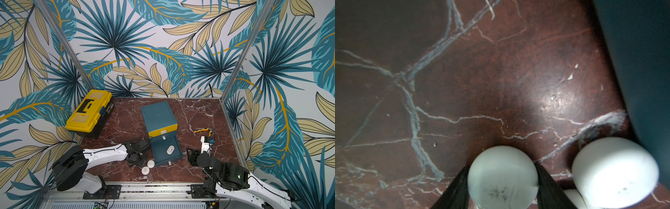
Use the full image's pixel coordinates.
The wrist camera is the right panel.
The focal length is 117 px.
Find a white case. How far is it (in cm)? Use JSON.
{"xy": [501, 177], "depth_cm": 7.5}
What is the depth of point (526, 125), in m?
0.083
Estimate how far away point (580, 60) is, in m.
0.070
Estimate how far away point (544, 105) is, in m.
0.079
